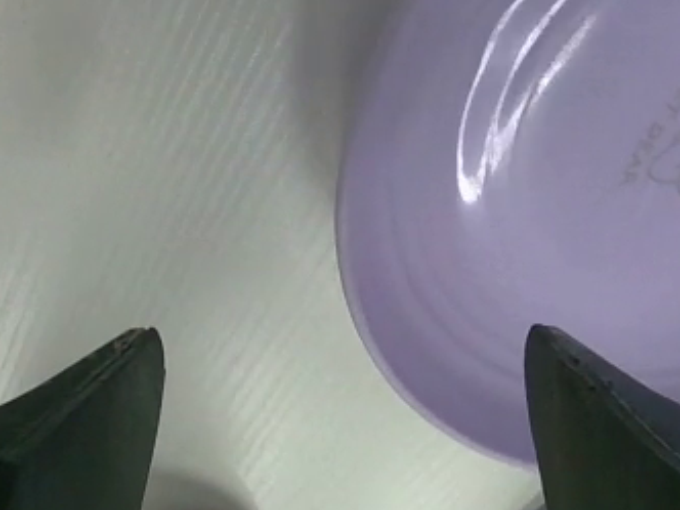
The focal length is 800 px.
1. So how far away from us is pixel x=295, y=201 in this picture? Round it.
19 cm
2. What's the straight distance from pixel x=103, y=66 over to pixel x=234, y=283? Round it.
6 cm
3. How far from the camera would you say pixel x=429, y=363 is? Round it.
22 cm
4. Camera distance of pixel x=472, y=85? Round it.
18 cm
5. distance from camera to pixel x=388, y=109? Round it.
18 cm
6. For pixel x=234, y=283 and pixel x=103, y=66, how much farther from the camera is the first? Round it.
4 cm
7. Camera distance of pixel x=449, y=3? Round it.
17 cm
